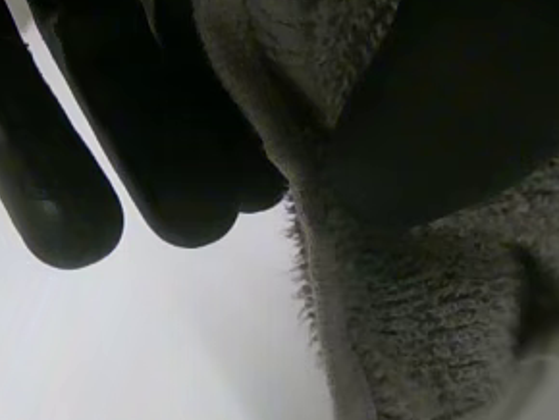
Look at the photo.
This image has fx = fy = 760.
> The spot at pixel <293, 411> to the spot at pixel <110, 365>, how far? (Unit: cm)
11.8
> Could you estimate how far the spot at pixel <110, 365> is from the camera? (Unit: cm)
36.9
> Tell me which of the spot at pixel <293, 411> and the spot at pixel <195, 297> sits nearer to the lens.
spot at pixel <293, 411>
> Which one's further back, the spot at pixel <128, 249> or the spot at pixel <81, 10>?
spot at pixel <128, 249>
